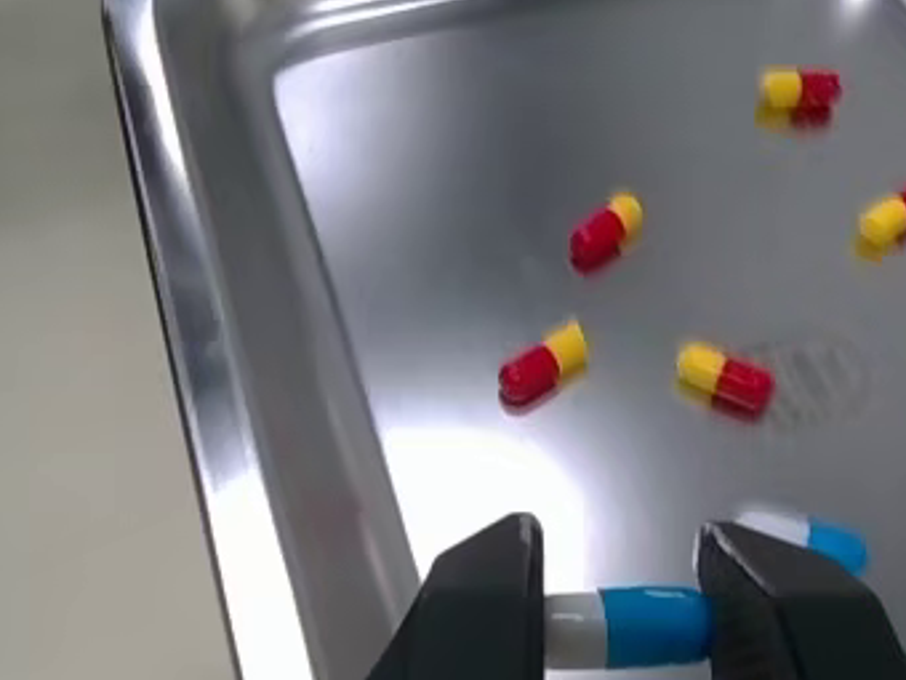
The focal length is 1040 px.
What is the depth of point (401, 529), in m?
0.180
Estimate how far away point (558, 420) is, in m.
0.196
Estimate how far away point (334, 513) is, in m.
0.175
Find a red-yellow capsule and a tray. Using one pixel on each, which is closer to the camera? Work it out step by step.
Red-yellow capsule: pixel (728, 377), depth: about 19.6 cm
Tray: pixel (395, 57), depth: about 24.1 cm
Compare the depths: 19.6 < 24.1
Closer to the camera: red-yellow capsule
